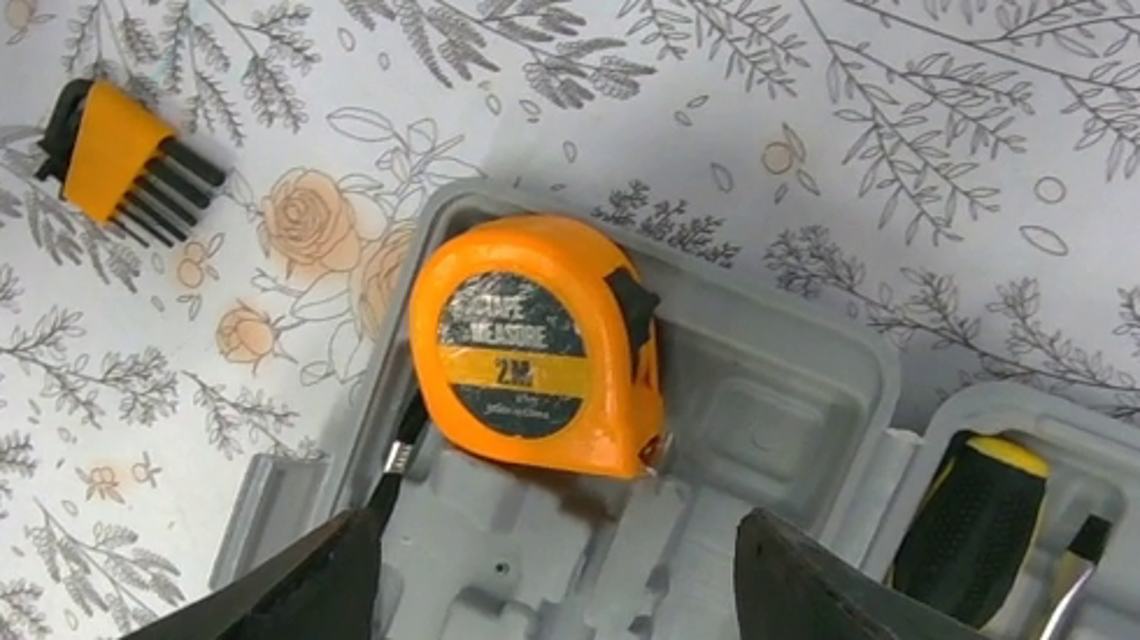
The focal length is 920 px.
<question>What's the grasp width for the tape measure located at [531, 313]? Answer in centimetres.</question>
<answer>5.9 centimetres.</answer>
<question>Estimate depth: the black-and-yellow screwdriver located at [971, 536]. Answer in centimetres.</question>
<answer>19.2 centimetres.</answer>
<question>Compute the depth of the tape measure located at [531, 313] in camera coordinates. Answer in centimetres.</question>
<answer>20.3 centimetres.</answer>
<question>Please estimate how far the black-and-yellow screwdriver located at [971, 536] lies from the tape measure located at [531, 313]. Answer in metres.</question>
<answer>0.106 metres.</answer>
